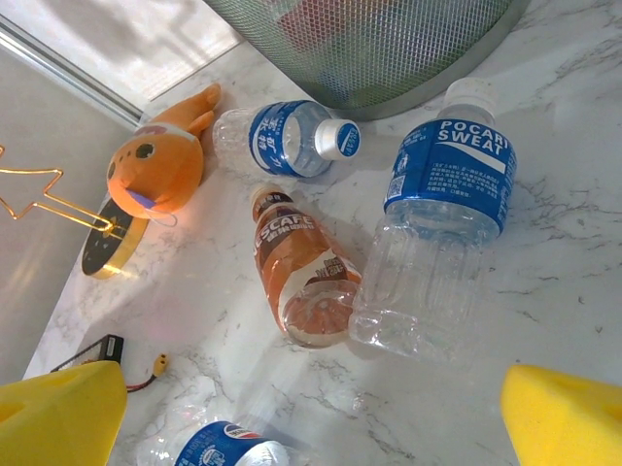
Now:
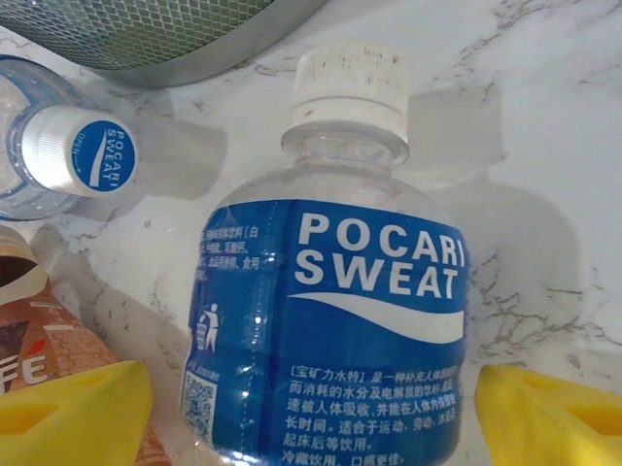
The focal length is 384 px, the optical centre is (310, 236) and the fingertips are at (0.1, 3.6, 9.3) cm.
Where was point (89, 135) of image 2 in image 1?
[345, 128]
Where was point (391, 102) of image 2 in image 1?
[485, 99]
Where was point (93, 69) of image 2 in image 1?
[340, 110]
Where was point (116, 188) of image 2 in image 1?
[349, 156]
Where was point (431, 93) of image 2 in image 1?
[518, 110]
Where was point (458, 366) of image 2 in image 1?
[501, 184]
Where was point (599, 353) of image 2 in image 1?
[594, 217]
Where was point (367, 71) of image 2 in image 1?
[476, 87]
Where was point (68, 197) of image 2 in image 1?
[322, 164]
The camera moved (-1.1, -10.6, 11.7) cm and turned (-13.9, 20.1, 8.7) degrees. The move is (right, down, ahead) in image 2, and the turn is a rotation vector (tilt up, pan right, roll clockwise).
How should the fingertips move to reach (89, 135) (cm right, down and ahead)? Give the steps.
Same point in image 1: (345, 128)
Lens distortion: small
Without the rotation = (345, 128) rotated by (13.9, -20.1, -8.7) degrees = (176, 16)
Parallax in y = 16 - 135 = -119 px
Pixels from centre = 16 - 236 = -220 px
Depth = (focal length * move down - pixels from centre * move ahead) / parallax = (384 * (-10.6) - (-220) * 11.7) / (-119) = (-4070.4 - (-2574)) / (-119) = -1496.4 / (-119) = 12.6 cm
Right of the camera = (x - centre x) * depth / focal length = (89 - 310) * 12.6 / 384 = -7.3 cm
Down from the camera = (y - centre y) * depth / focal length = (135 - 236) * 12.6 / 384 = -3.3 cm
Offset = (right, down, depth) - fingertips = (-7.3, -3.3, 12.6) - (0.1, 3.6, 9.3) = (-7.4, -6.9, 3.3) cm
If I closed now, would that point be between the fingertips? no
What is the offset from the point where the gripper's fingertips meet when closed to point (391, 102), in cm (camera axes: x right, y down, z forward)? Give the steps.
Same point in image 1: (485, 99)
Lens distortion: small
Without the rotation = (485, 99) rotated by (13.9, -20.1, -8.7) degrees = (321, -18)
Parallax in y = -18 - 102 = -120 px
Pixels from centre = -18 - 236 = -254 px
Depth = (focal length * move down - pixels from centre * move ahead) / parallax = (384 * (-10.6) - (-254) * 11.7) / (-120) = (-4070.4 - (-2971.8)) / (-120) = -1098.6 / (-120) = 9.2 cm
Right of the camera = (x - centre x) * depth / focal length = (391 - 310) * 9.2 / 384 = 1.9 cm
Down from the camera = (y - centre y) * depth / focal length = (102 - 236) * 9.2 / 384 = -3.2 cm
Offset = (right, down, depth) - fingertips = (1.9, -3.2, 9.2) - (0.1, 3.6, 9.3) = (1.8, -6.8, -0.1) cm
If I closed now, would that point be between the fingertips? no
